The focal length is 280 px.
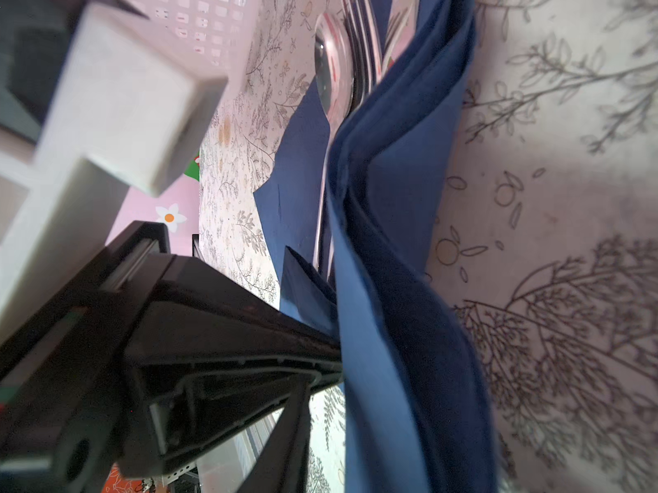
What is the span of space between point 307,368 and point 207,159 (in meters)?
0.481

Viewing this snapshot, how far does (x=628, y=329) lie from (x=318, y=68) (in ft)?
0.486

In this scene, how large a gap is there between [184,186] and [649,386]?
2.383 ft

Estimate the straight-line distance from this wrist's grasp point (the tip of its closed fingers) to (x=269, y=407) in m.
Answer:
0.039

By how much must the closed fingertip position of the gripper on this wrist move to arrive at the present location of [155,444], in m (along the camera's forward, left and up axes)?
(0.003, 0.062, -0.015)

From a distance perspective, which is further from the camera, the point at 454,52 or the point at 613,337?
the point at 454,52

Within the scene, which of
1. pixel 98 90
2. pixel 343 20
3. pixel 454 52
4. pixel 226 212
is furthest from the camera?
pixel 226 212

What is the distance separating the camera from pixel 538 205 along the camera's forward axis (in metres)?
0.073

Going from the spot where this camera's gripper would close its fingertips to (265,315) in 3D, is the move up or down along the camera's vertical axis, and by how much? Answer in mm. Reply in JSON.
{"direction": "up", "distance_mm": 23}

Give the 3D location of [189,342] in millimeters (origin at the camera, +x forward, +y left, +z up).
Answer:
(87, 43, -28)

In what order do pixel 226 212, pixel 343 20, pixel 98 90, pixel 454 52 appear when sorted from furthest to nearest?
pixel 226 212
pixel 343 20
pixel 454 52
pixel 98 90

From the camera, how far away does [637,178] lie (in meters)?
0.057

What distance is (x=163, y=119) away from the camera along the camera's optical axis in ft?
0.192

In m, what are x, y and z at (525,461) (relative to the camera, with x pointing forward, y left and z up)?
(0.079, -0.057, -0.058)

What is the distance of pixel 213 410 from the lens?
0.116 metres

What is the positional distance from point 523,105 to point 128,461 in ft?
0.550

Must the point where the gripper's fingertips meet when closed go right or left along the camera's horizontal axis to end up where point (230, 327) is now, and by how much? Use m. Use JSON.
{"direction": "left", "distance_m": 0.036}

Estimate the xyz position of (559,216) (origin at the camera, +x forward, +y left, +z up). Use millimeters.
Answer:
(69, -59, 7)

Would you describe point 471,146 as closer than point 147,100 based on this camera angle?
No

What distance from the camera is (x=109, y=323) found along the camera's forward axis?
83 mm

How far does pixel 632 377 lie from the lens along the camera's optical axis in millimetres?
59

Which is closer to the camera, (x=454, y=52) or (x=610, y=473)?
(x=610, y=473)

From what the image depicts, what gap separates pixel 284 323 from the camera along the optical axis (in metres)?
0.111

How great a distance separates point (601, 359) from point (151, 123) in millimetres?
113

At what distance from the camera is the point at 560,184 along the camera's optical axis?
2.69 inches

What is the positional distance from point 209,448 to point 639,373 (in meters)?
0.136

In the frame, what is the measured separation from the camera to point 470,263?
9.0 cm
